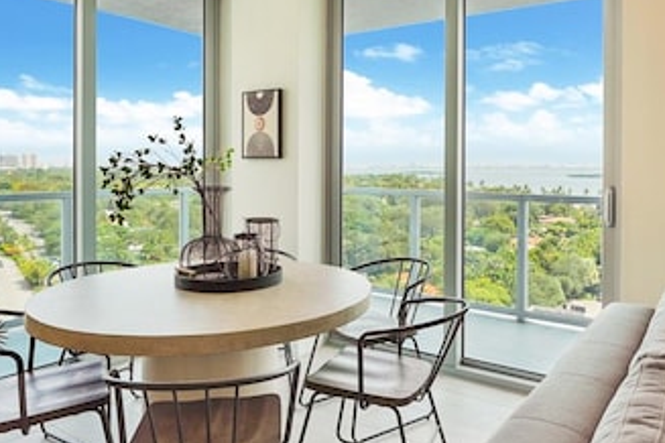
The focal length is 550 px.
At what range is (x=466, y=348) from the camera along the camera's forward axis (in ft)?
11.5

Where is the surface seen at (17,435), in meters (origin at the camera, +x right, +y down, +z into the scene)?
(-1.46, 0.99, 2.87)

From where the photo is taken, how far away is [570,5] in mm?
3014

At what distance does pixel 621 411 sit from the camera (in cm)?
107

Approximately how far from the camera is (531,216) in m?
3.35

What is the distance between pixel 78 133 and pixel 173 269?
1.33 metres

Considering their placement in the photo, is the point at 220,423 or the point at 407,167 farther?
the point at 407,167

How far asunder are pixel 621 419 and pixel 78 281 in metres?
2.23

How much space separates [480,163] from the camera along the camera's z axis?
11.0ft

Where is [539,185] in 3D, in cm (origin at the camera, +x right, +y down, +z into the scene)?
(127, -22, 324)

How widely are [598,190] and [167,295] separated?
2267 mm

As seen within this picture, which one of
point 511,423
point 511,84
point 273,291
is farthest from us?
point 511,84

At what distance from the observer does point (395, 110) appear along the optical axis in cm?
372

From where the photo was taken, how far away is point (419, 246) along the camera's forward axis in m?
3.70

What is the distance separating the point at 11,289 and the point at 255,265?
6.12 ft

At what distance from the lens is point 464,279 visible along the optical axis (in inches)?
137

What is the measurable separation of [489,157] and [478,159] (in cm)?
6

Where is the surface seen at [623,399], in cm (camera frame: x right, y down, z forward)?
(60, 36, 112)

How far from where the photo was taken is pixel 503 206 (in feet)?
11.1

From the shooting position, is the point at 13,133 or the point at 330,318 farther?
the point at 13,133

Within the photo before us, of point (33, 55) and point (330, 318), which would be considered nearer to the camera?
point (330, 318)

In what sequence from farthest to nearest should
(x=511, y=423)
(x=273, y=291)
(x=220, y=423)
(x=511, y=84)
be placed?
(x=511, y=84) → (x=273, y=291) → (x=220, y=423) → (x=511, y=423)

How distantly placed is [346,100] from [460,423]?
7.33ft
